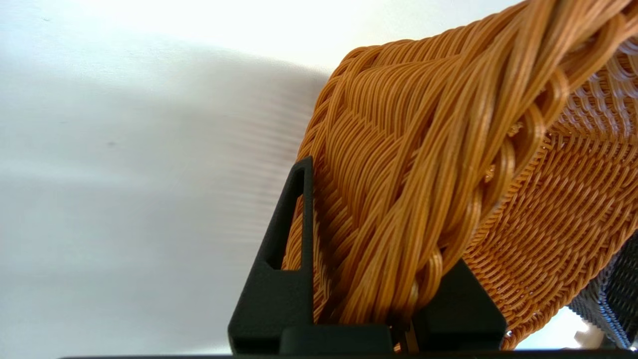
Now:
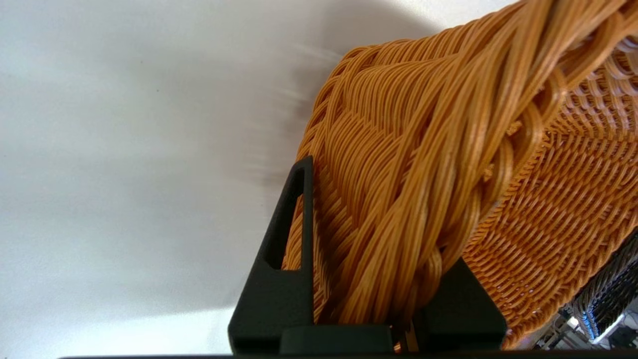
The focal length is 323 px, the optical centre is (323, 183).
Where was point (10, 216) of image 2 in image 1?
[120, 218]
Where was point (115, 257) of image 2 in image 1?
[187, 259]
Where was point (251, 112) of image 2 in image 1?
[287, 133]
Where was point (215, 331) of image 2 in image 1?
hidden
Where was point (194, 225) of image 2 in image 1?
[246, 230]
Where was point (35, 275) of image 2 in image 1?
[128, 274]
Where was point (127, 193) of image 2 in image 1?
[200, 200]
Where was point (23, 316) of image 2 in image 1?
[114, 315]
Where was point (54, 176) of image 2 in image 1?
[152, 184]
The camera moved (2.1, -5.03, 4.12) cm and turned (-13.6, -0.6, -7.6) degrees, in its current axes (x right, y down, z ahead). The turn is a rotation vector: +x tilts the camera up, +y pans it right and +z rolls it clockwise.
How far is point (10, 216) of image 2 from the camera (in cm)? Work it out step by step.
In image 1: (120, 218)
Lens distortion: small
With the camera's turn undone = (120, 218) rotated by (13.6, 0.6, 7.6) degrees = (124, 114)
Disparity in x = 124 - 10 = 114 px
Pixels from centre = 124 - 323 = -199 px
Depth = (focal length * move right - pixels from centre * move ahead) / disparity = (323 * 2.1 - (-199) * 4.12) / 114 = (678.3 - (-819.88)) / 114 = 1498.18 / 114 = 13.1 cm
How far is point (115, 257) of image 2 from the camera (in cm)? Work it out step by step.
In image 1: (187, 259)
Lens distortion: small
With the camera's turn undone = (187, 259) rotated by (13.6, 0.6, 7.6) degrees = (190, 163)
Disparity in y = 163 - 257 = -94 px
Pixels from centre = 163 - 183 = -20 px
Depth = (focal length * move down - pixels from centre * move ahead) / disparity = (323 * (-5.03) - (-20) * 4.12) / (-94) = (-1624.69 - (-82.4)) / (-94) = -1542.29 / (-94) = 16.4 cm
